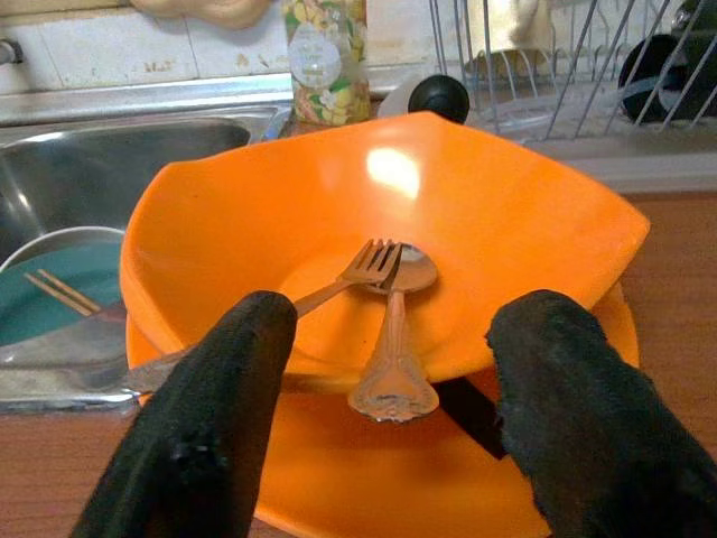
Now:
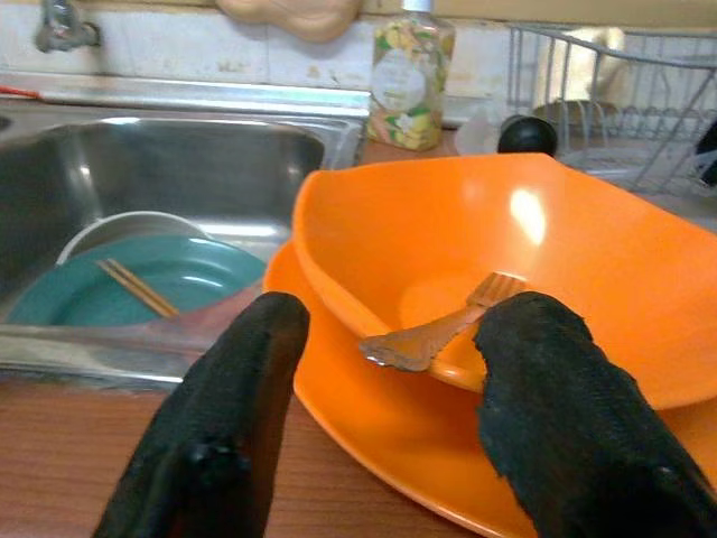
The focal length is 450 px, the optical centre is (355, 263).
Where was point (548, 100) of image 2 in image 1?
[472, 55]
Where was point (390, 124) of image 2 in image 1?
[315, 103]
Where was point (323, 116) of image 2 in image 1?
[253, 103]
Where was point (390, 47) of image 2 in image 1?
[299, 22]
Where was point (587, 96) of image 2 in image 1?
[512, 45]
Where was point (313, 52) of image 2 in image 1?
[237, 39]
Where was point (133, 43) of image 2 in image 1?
[56, 54]
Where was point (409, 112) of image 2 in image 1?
[330, 88]
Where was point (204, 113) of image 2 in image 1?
[134, 117]
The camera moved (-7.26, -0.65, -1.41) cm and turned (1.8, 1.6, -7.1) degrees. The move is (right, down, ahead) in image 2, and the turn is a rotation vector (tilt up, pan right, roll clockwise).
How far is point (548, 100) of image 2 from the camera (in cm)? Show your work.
In image 1: (472, 55)
Lens distortion: small
Without the rotation = (472, 55) rotated by (-1.8, -1.6, 7.1) degrees = (481, 88)
Shift in x = 481 - 548 = -67 px
Pixels from centre = 481 - 355 = 126 px
Depth = (focal length × move right - pixels from centre × move ahead) / shift = (450 × (-7.26) - 126 × (-1.41)) / (-67) = (-3267 - (-177.66)) / (-67) = -3089.34 / (-67) = 46.1 cm
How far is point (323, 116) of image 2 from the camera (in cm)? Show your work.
In image 1: (253, 103)
Lens distortion: small
Without the rotation = (253, 103) rotated by (-1.8, -1.6, 7.1) degrees = (261, 106)
Shift in x = 261 - 323 = -62 px
Pixels from centre = 261 - 355 = -94 px
Depth = (focal length × move right - pixels from centre × move ahead) / shift = (450 × (-7.26) - (-94) × (-1.41)) / (-62) = (-3267 - 132.54) / (-62) = -3399.54 / (-62) = 54.8 cm
